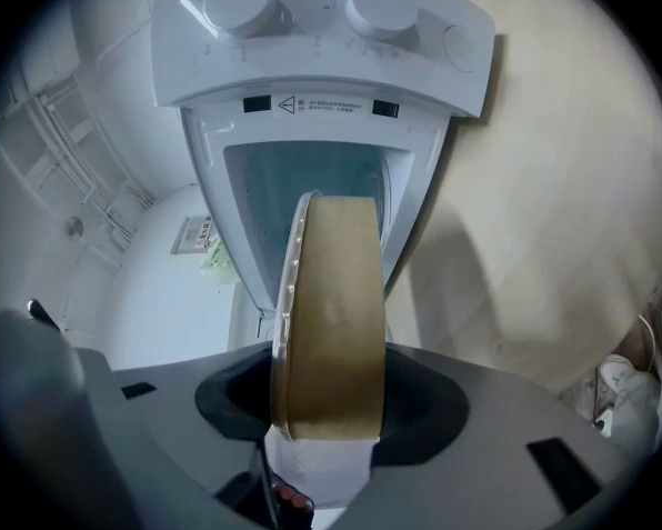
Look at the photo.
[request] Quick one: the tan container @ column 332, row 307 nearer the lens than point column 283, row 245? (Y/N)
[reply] Y
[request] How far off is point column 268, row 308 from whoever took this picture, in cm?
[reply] 31.4 centimetres
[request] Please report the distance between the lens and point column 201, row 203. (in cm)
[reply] 146.8 centimetres
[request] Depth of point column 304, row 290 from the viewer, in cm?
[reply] 8.6 centimetres
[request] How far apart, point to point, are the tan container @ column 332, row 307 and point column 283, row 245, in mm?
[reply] 386 millimetres
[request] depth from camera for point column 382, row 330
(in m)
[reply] 0.079 metres
